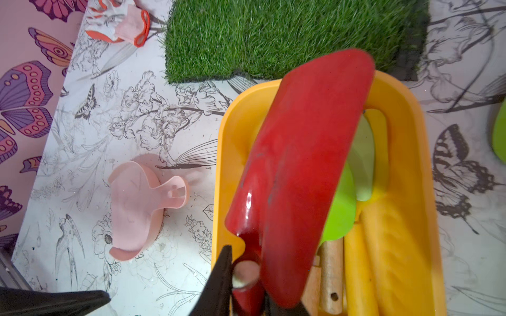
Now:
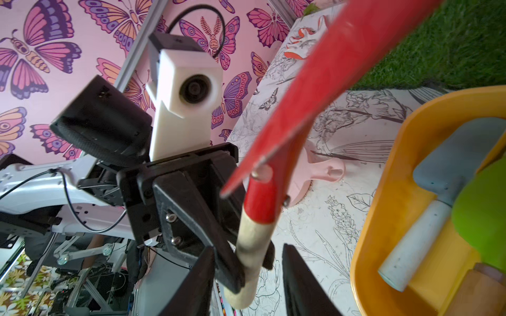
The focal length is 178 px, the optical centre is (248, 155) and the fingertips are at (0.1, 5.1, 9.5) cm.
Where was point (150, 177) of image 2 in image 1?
out of view
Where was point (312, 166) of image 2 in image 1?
[156, 191]
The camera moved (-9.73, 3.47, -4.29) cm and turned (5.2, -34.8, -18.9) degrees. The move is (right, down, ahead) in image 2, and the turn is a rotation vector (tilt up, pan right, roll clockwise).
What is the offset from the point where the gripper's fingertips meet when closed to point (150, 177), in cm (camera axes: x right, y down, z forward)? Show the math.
Match in image 1: out of view, so can't triangulate
Depth ≈ 10.9 cm
Right of the camera = (x − centre x) × depth / focal length = (150 − 248) × 10.9 / 178 = -6.0 cm
Down from the camera = (y − centre y) × depth / focal length = (177 − 155) × 10.9 / 178 = 1.3 cm
From the fingertips = (right, down, depth) − fingertips = (-6.0, 1.3, 10.9) − (0.1, 5.1, 9.5) = (-6.1, -3.8, 1.4) cm
Is that point where the fingertips would close? no
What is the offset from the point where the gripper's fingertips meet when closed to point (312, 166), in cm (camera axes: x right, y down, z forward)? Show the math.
Match in image 1: (156, 191)
Lens distortion: small
Corrected for the turn = (156, 191) rotated by (-5.2, 34.8, 18.9) degrees = (261, 191)
Disparity in x = 261 − 312 = -51 px
Pixels from centre = 261 − 248 = 13 px
Depth = (focal length × move right − pixels from centre × move ahead) / disparity = (178 × (-9.73) − 13 × (-4.29)) / (-51) = (-1731.94 − (-55.77)) / (-51) = -1676.17 / (-51) = 32.9 cm
Right of the camera = (x − centre x) × depth / focal length = (312 − 248) × 32.9 / 178 = 11.8 cm
Down from the camera = (y − centre y) × depth / focal length = (166 − 155) × 32.9 / 178 = 2.0 cm
From the fingertips = (right, down, depth) − fingertips = (11.8, 2.0, 32.9) − (0.1, 5.1, 9.5) = (11.7, -3.1, 23.4) cm
Is that point where the fingertips would close? no
